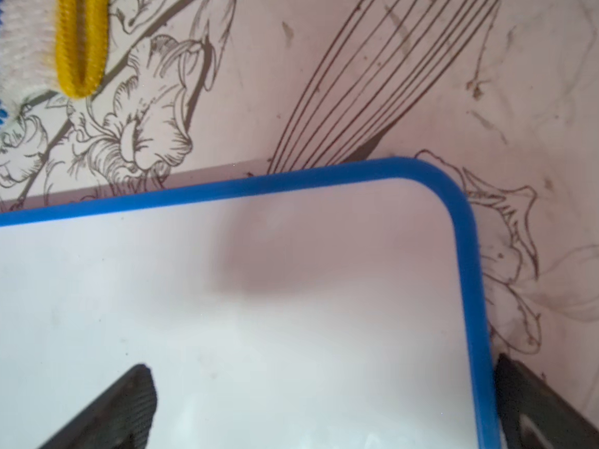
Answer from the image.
<question>how much further forward from fingertips to the blue-edged whiteboard at column 293, row 297
Measure in inches.</question>
<answer>Approx. 1.0 inches.</answer>
<question>Relative to the gripper, how far over to the left or right is the blue-edged whiteboard at column 293, row 297 in inches?</question>
<answer>Just about 0.4 inches left.</answer>
<question>In the eye-in-hand camera, how far vertically is the blue-edged whiteboard at column 293, row 297 from the gripper's approach line in inches?</question>
<answer>0.2 inches up in the tool frame.</answer>
